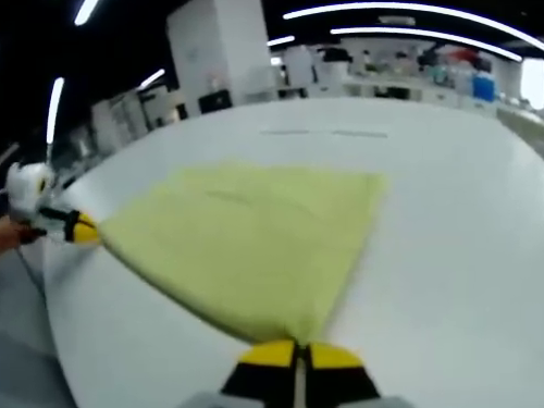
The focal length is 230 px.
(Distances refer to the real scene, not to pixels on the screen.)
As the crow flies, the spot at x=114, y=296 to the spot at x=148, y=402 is 4.8 inches.
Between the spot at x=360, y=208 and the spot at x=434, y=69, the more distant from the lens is the spot at x=434, y=69.
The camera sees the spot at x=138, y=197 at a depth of 15.0 inches.
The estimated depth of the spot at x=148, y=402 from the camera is 3.5 inches.
